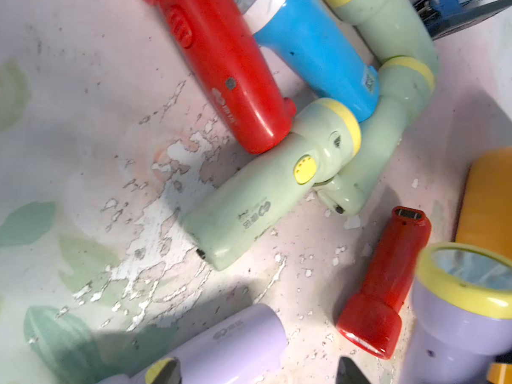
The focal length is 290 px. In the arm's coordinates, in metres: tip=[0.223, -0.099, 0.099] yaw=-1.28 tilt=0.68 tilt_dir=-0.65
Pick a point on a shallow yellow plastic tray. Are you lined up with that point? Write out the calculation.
Shallow yellow plastic tray: at (507, 175)
Going straight down, the gripper lands at: (175, 277)
Error right in the image ≈ 0.341 m
Error up in the image ≈ 0.054 m
Image right, in the arm's axes = (cos(yaw), sin(yaw)) = (cos(-1.28), sin(-1.28)) = (0.287, -0.958)
Image up, in the arm's axes = (-sin(yaw), cos(yaw)) = (0.958, 0.287)
Move = error right · image right + error up · image up = 0.341 · (0.287, -0.958) + 0.054 · (0.958, 0.287) = (0.150, -0.311) m
New position = tip + move = (0.223, -0.099) + (0.150, -0.311) = (0.373, -0.410) m
Distance to move = √(0.150² + (-0.311)²) = 0.345 m
Lined up (within 0.02 m)? 0.345 ≥ 0.02, so no
